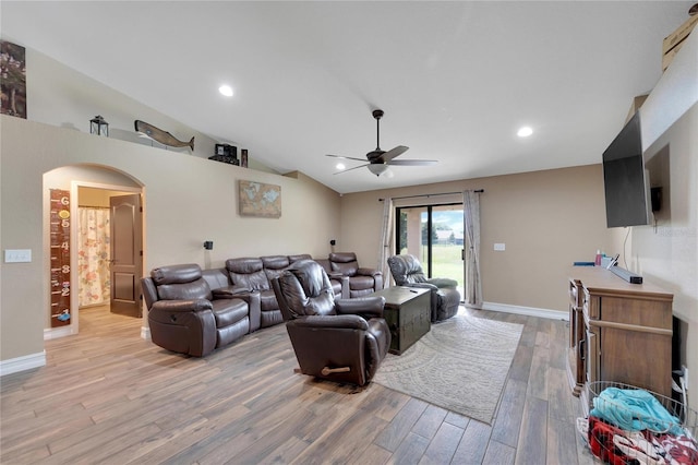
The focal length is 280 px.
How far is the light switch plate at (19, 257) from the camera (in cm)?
291.6
